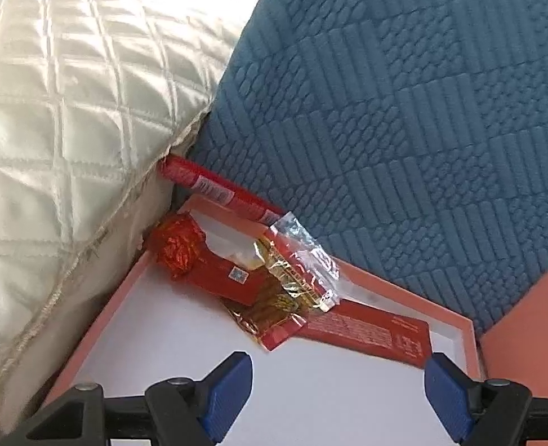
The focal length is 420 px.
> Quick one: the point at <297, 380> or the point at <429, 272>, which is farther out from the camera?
the point at <429, 272>
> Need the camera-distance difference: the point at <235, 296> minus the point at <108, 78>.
about 3.1 in
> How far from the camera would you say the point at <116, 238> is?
about 10.4 in
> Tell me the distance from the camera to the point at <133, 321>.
about 11.6 in
